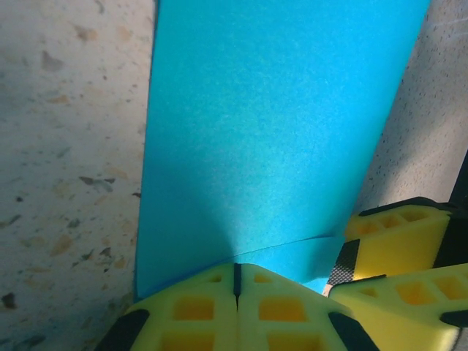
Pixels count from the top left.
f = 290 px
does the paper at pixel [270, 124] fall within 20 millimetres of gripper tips no
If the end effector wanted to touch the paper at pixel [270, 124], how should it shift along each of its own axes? right by 9 millimetres, up by 48 millimetres, forward by 13 millimetres
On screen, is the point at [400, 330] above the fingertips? no
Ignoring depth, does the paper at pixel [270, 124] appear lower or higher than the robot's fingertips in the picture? higher
